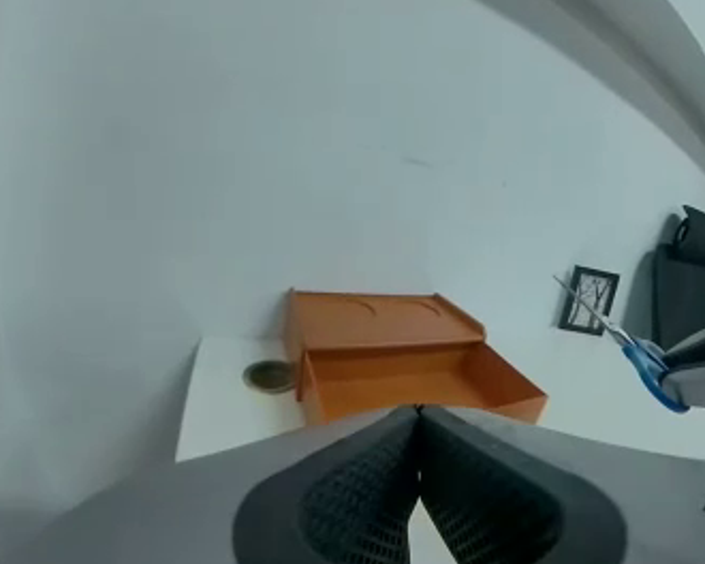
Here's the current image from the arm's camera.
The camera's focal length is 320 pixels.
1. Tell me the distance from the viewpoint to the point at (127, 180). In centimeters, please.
38.0
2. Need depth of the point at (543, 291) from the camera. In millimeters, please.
652
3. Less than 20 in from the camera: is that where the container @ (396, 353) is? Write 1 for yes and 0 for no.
1
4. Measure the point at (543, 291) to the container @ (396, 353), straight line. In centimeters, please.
45.4
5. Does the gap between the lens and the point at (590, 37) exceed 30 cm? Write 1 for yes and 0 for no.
1
